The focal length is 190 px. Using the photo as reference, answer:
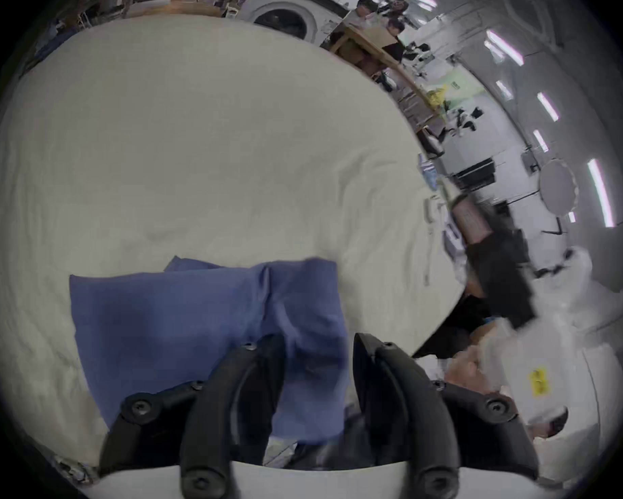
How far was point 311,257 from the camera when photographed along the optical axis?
229mm

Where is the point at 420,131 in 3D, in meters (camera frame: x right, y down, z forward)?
(2.112, -2.304, 2.911)

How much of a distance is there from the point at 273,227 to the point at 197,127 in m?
0.163

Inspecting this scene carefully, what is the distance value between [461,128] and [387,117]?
11.273 feet

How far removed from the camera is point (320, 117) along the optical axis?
33.0cm

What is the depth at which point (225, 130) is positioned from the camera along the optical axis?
0.204 meters

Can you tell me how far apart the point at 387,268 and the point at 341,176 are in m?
0.175

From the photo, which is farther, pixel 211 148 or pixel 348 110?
pixel 348 110

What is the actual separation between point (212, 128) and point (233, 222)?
134 mm

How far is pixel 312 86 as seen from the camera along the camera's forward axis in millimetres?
366

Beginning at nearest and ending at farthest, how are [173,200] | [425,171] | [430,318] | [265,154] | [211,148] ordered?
1. [173,200]
2. [211,148]
3. [265,154]
4. [430,318]
5. [425,171]

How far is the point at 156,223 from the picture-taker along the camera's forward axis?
14.0cm

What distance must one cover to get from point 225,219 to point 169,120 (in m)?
0.157

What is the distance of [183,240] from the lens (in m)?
0.152

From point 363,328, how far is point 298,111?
378 mm

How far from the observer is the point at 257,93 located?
254mm

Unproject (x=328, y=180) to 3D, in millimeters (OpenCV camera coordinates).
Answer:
(27, -107, 286)

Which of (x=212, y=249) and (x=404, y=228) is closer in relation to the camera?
(x=212, y=249)

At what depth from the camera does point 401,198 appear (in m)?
0.429

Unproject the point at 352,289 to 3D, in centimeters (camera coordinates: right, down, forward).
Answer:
(5.5, 5.4, 25.5)

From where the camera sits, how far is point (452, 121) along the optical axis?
240.5cm

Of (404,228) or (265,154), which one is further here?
(404,228)

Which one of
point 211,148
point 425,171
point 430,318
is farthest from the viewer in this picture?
point 425,171
